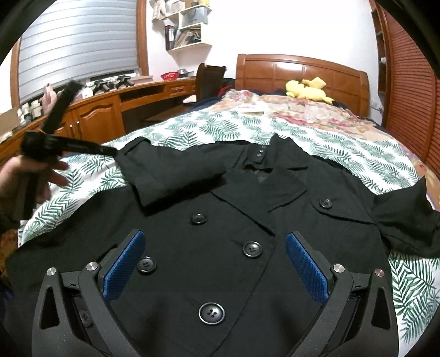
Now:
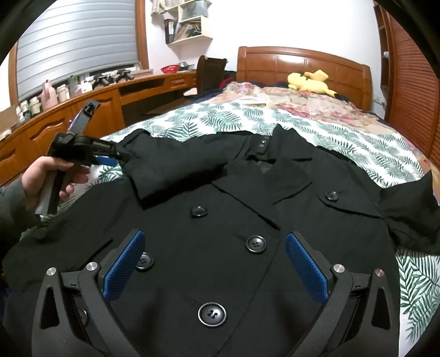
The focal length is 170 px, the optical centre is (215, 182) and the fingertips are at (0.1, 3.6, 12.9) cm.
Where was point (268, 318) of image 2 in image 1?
[264, 317]
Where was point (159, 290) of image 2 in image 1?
[161, 292]
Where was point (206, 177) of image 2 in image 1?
[206, 186]
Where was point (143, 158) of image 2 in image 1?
[144, 166]
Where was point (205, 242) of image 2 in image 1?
[204, 247]
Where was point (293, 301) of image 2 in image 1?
[287, 302]
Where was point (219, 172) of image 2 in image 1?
[217, 181]
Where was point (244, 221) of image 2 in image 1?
[241, 227]
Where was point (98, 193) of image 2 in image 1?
[100, 199]
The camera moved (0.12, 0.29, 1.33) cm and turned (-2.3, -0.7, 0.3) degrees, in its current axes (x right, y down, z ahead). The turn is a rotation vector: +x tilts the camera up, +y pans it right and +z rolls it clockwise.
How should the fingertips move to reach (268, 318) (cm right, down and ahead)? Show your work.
Same point in image 1: (264, 317)
Lens distortion: large, but it has little effect on this depth
Without the rotation = (264, 317) rotated by (2.3, 0.7, -0.3) degrees = (265, 306)
Shift in y = 306 - 318 = -12 px
Pixels from centre = 306 - 182 = 124 px
Depth = (focal length * move down - pixels from centre * move ahead) / shift = (170 * 0.29 - 124 * 1.33) / (-12) = (49.3 - 164.92) / (-12) = -115.62 / (-12) = 9.6 cm
Right of the camera ≈ 4.2 cm
Down from the camera ≈ 10.7 cm
Offset = (right, down, depth) - fingertips = (4.2, 10.7, 9.6) - (0.1, 3.6, 12.9) = (4.1, 7.1, -3.3) cm
If I closed now, would that point be between the fingertips? no
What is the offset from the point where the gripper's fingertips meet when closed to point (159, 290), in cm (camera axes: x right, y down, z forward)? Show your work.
Same point in image 1: (161, 292)
Lens distortion: too large to triangulate
Estimated depth ≈ 12.7 cm
Right of the camera ≈ -5.2 cm
Down from the camera ≈ 9.9 cm
Offset = (right, down, depth) - fingertips = (-5.2, 9.9, 12.7) - (0.1, 3.6, 12.9) = (-5.3, 6.3, -0.2) cm
If I closed now, would that point be between the fingertips? no
